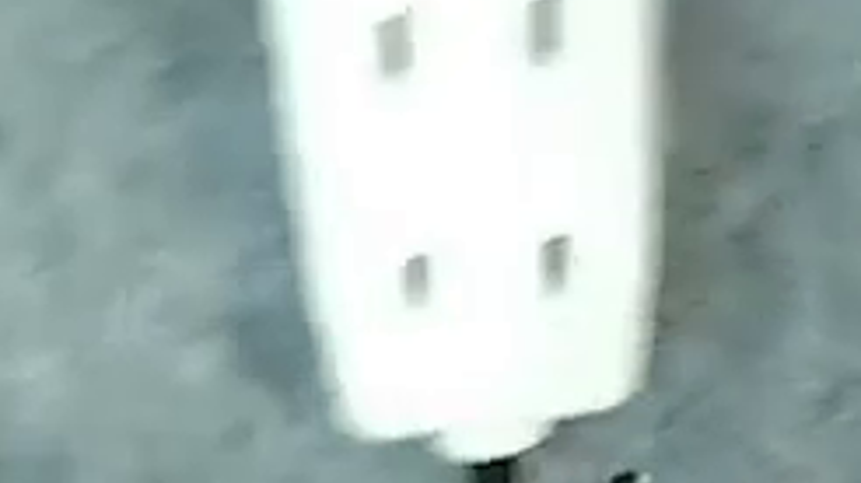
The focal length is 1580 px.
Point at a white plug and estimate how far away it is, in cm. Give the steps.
Location: (463, 8)
Edge pixels: (285, 152), (659, 152)
Size in pixels = 659 − 285 = 374 px
Real size ≈ 3.0 cm
Depth = focal length × real size ÷ size in pixels = 1580 × 3.0 ÷ 374 = 12.7 cm
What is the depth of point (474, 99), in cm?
12.4
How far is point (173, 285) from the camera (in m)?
0.156
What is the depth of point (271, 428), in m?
0.166
